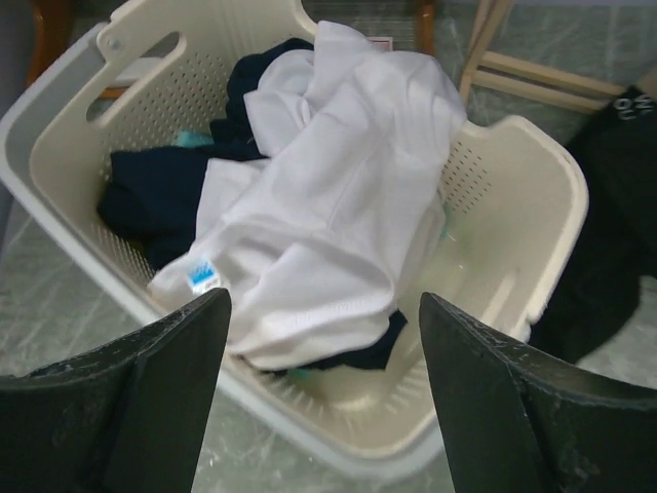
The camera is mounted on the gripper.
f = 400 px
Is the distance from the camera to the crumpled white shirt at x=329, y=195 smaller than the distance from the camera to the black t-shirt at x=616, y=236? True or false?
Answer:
true
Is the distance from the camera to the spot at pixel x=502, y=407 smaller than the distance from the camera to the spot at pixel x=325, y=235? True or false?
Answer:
true
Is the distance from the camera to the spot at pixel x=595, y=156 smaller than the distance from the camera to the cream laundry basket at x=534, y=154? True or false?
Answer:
false
